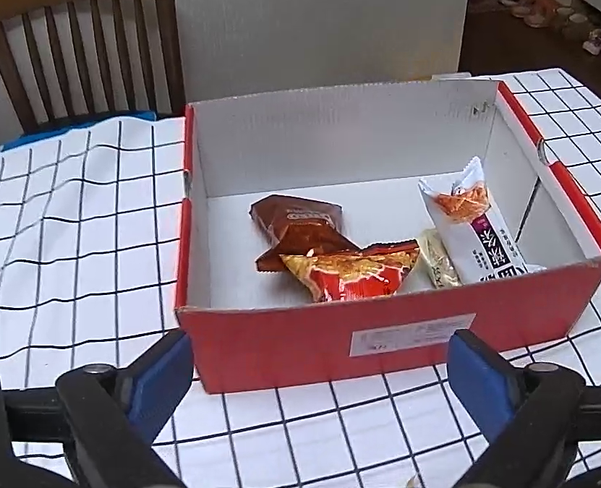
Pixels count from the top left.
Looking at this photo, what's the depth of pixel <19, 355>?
38.5 cm.
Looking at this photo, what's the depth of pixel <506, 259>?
35.5 cm.
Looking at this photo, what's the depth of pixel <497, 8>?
251.1 cm.
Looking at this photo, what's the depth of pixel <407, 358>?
36.0 cm.
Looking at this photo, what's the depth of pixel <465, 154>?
49.5 cm.
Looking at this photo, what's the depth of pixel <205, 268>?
40.3 cm.
